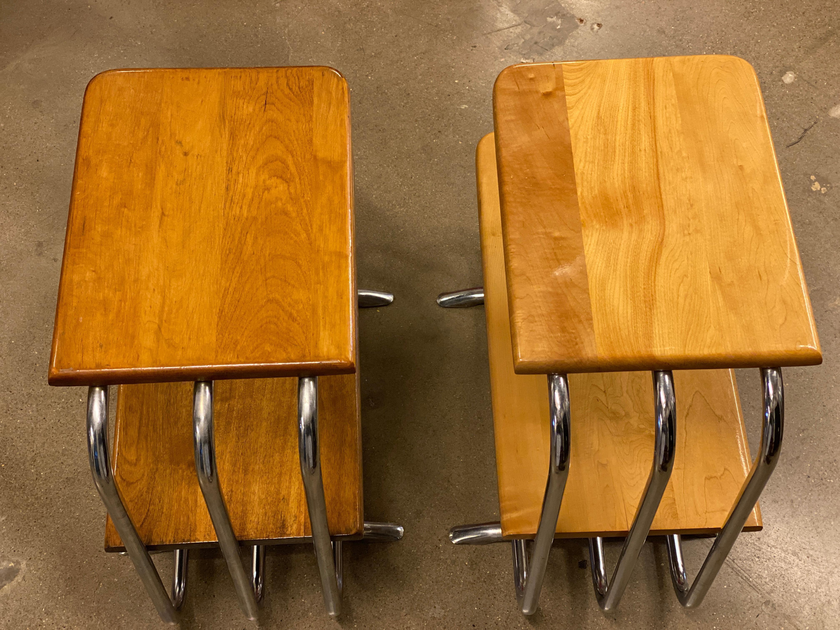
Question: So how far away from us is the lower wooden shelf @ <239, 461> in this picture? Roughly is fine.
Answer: About 1.5m.

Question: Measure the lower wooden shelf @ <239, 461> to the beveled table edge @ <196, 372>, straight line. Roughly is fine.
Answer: About 0.3m.

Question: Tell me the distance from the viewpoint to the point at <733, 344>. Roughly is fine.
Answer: About 1.2m.

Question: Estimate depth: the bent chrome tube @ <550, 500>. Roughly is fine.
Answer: About 1.3m.

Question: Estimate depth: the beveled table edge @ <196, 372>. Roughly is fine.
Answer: About 1.2m.

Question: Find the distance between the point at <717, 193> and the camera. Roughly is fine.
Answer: About 1.3m.

